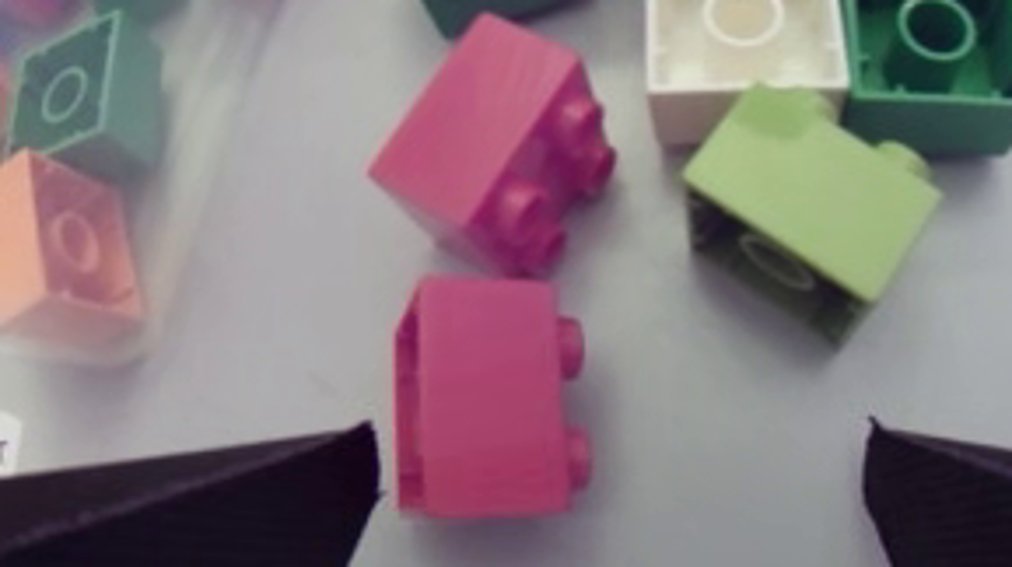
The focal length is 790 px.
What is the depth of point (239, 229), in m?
0.150
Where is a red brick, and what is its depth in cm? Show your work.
Pixel: (484, 397)
Edge pixels: (491, 278), (491, 516)
Size in the image = 516 - 278 = 238 px
True size: about 3.0 cm
Distance from the camera = focal length * true size / size in the image = 790 * 3.0 / 238 = 10.0 cm
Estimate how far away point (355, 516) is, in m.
0.101
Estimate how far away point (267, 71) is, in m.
0.162
